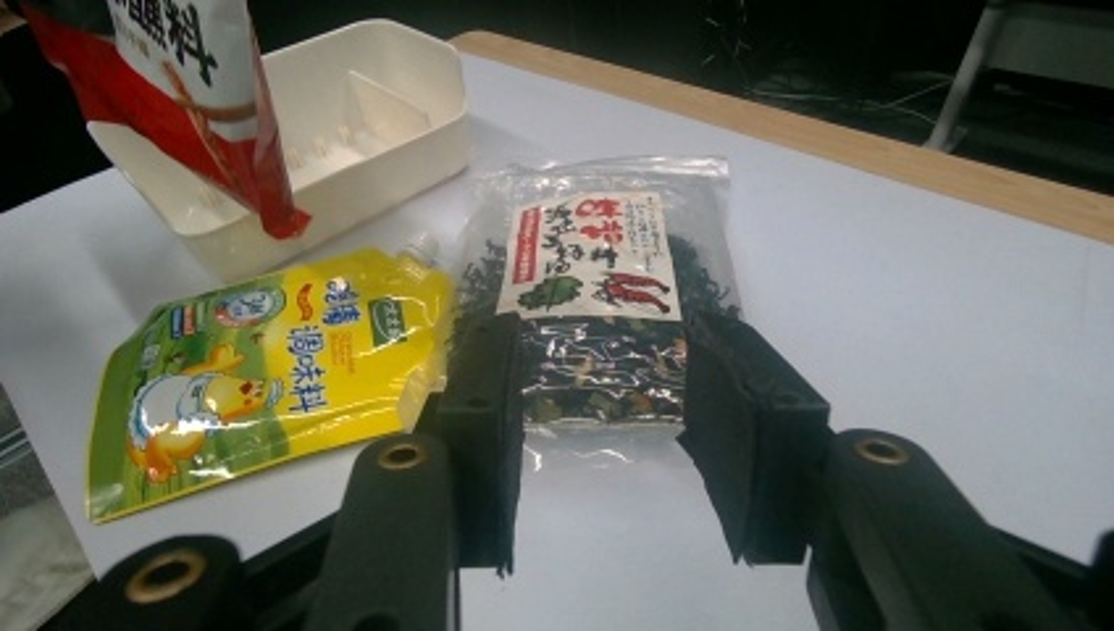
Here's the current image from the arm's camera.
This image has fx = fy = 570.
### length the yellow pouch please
19.5 cm.

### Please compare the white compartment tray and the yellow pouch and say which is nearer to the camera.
The yellow pouch.

